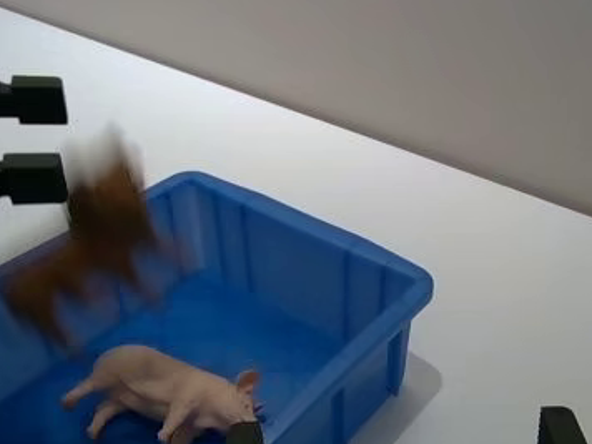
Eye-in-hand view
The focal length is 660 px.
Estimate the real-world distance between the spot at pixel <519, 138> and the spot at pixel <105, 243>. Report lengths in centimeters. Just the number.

35.6

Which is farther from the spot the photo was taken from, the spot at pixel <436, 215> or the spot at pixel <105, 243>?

spot at pixel <436, 215>

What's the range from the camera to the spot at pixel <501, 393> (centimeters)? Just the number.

34.5

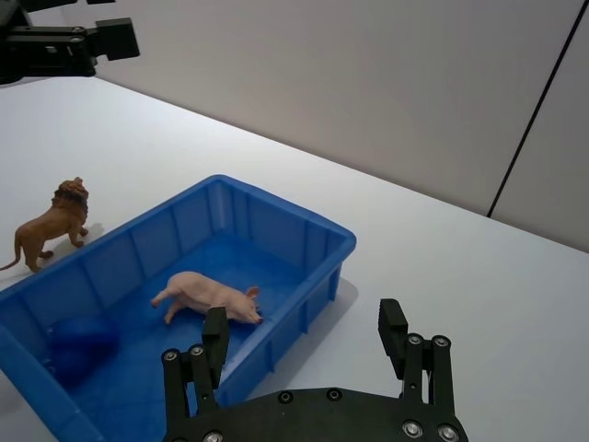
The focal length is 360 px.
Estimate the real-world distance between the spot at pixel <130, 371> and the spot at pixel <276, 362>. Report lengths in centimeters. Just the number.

11.7

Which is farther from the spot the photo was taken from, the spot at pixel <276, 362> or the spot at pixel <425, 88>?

spot at pixel <425, 88>

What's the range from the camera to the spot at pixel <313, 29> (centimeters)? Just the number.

49.5

